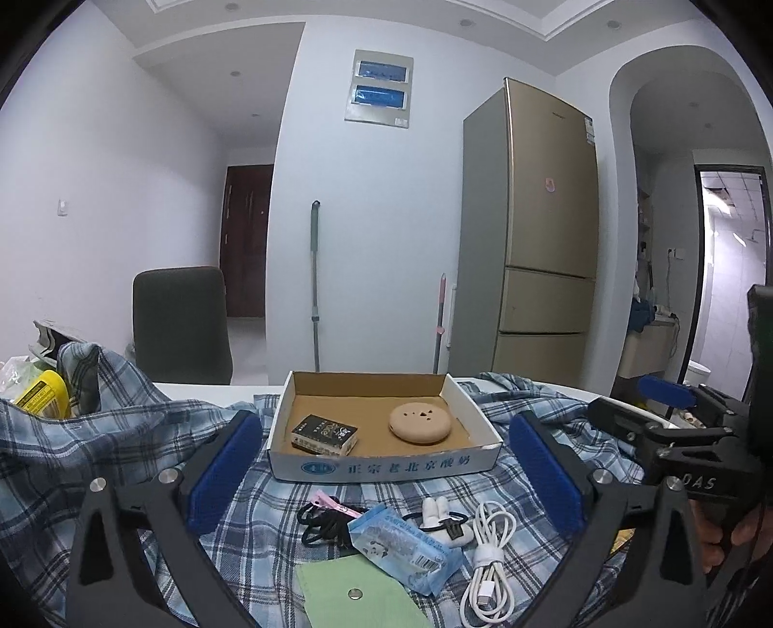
Prompt: If a hook dragged the gold fridge at x=541, y=232 horizontally until it lined up with the picture's centre, would it move right or left?
Response: left

Prompt: If this photo were flipped upside down, would the blue tissue pack appear below the small dark packet at x=325, y=435?
Response: no

Prompt: Which of the small dark packet at x=325, y=435 or the blue tissue pack survives longer if the picture is cropped downward from its top?
Response: the blue tissue pack

